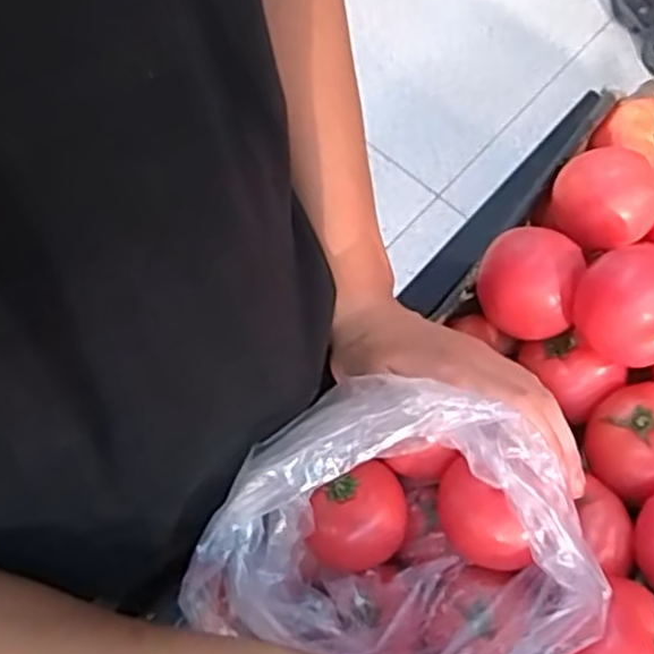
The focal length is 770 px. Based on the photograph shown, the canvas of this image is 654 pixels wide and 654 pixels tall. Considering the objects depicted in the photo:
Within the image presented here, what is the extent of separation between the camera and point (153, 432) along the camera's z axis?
0.347m

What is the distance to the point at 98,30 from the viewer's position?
22.2 cm

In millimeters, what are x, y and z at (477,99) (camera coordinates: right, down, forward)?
(344, -522, 1734)

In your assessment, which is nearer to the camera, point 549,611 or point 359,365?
point 549,611

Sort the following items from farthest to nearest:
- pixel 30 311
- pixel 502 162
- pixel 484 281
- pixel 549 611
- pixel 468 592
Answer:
pixel 502 162 → pixel 484 281 → pixel 468 592 → pixel 549 611 → pixel 30 311

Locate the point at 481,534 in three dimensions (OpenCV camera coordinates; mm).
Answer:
(82, 109, 422)

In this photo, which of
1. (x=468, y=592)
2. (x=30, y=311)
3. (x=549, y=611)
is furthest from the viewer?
(x=468, y=592)

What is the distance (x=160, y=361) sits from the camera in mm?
326

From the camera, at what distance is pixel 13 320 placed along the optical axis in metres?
0.247

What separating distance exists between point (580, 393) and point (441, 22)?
1.548 metres

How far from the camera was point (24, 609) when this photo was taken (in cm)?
35.6

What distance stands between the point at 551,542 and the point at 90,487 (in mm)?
217

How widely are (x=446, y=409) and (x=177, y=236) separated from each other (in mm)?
155

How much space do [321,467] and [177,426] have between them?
0.073 meters

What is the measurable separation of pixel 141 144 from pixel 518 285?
12.44 inches

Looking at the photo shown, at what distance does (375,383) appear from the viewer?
1.277ft

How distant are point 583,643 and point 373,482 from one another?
13.7cm

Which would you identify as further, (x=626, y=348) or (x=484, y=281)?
(x=484, y=281)

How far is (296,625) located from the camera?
42.6 cm

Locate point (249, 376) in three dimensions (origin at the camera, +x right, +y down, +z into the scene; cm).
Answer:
(-3.7, 2.3, 36.9)

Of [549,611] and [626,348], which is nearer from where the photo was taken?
[549,611]

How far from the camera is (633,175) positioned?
0.529 meters

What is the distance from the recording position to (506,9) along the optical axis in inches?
72.03
